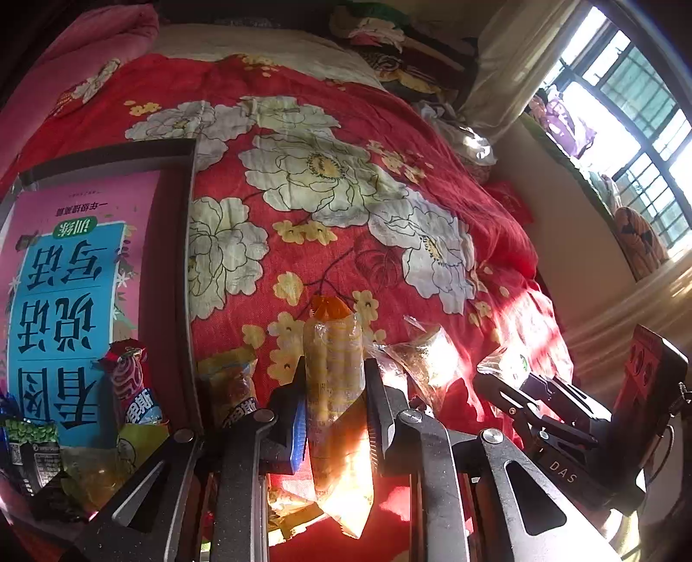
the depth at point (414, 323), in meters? The depth is 0.210 meters.
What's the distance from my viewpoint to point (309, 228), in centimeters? 20.8 centimeters from the camera.
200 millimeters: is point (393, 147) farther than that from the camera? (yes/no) yes
